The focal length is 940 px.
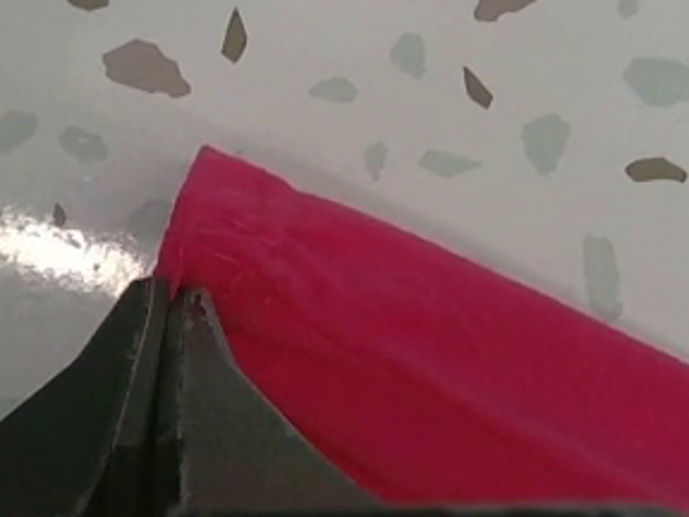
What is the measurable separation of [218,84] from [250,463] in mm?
143

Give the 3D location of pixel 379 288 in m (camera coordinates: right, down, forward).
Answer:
(0.007, 0.006, 0.206)

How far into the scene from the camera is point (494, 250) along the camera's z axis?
0.217 meters

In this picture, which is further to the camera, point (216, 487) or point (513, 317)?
point (513, 317)

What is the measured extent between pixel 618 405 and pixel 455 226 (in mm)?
51

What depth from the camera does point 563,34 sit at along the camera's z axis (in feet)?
0.732

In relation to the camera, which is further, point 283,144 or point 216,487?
point 283,144

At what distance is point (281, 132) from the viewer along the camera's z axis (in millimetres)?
212

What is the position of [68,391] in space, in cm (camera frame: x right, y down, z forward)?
(-2.9, 1.4, 9.7)

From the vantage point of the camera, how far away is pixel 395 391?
0.208 m

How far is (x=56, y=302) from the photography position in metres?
0.202

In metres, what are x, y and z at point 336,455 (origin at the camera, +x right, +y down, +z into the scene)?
(-0.002, 0.042, 0.207)

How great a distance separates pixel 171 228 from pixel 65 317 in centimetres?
3.0

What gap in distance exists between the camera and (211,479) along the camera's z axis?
7.7 cm

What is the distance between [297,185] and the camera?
0.211 meters

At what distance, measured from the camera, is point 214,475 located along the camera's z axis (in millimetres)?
78

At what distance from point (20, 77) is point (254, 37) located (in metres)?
0.055

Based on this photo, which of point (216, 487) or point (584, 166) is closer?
point (216, 487)

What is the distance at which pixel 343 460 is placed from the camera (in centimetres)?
20.7

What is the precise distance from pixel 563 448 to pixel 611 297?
0.035 metres

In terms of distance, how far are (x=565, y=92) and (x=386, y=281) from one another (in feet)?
0.206
